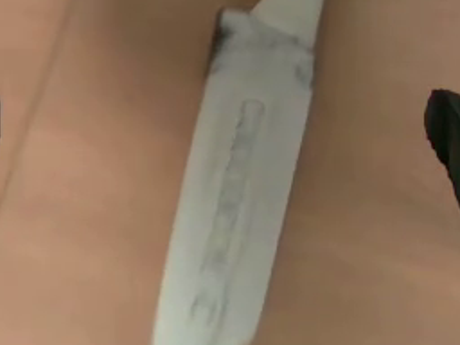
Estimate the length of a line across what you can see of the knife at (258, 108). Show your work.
True span ≈ 4.1 cm
Endpoints: (204, 96), (306, 119)
Span in pixels = √((306 - 204)² + (119 - 96)²) = 105 px
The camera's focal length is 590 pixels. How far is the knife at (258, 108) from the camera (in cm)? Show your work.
Depth = focal length × true span / span in pixels = 590 × 4.1 / 105 = 23.0 cm
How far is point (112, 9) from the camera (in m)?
0.254
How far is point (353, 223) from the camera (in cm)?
23.4
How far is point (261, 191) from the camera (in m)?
0.222
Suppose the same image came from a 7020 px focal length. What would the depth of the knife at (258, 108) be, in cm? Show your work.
Depth = focal length × true span / span in pixels = 7020 × 4.1 / 105 = 274.1 cm
